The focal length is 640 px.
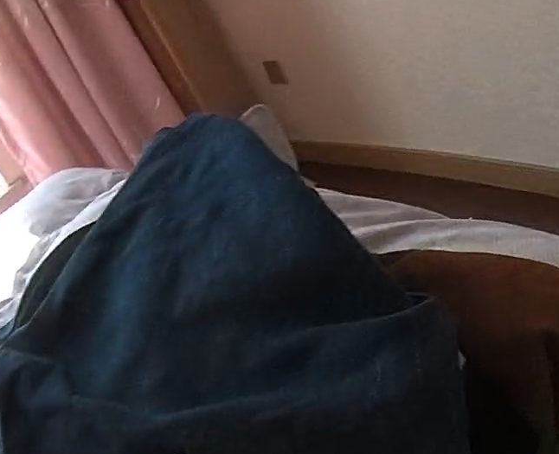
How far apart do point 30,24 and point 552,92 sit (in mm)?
1343

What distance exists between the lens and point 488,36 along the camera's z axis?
1428 mm

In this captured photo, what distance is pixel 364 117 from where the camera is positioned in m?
1.930

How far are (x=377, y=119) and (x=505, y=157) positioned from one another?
0.426 meters

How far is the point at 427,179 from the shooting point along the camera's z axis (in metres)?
1.854

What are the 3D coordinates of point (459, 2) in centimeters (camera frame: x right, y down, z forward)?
(39.0, -54.3, 142.2)

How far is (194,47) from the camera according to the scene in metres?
2.088

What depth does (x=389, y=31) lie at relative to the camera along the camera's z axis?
5.400ft

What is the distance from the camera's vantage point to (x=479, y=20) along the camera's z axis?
141.3 cm

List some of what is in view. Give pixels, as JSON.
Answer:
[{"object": "brown folded cloth", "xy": [542, 325]}]

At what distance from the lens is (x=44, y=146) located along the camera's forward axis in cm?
171.9

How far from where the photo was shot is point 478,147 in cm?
166.0

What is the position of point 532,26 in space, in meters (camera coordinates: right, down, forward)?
(0.526, -0.468, 1.316)
